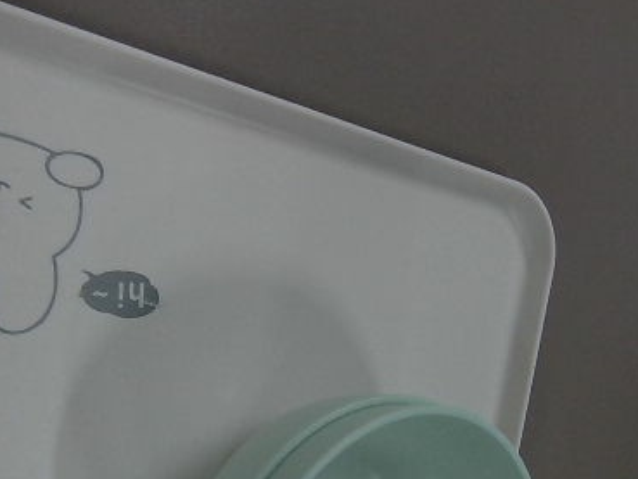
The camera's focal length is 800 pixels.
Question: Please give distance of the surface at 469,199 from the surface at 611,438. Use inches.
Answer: Looks like 6.7 inches.

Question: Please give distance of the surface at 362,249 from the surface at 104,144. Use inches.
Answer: Looks like 4.6 inches.

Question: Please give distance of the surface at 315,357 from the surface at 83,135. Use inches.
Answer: Looks like 5.0 inches.

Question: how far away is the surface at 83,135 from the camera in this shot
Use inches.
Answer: About 10.4 inches.

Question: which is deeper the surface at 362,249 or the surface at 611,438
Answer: The surface at 611,438 is farther.

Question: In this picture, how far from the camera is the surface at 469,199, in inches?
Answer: It's about 14.4 inches away.

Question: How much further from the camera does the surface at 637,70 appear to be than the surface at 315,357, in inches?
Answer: My estimate is 4.3 inches.

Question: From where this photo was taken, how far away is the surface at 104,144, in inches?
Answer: It's roughly 10.6 inches from the lens.

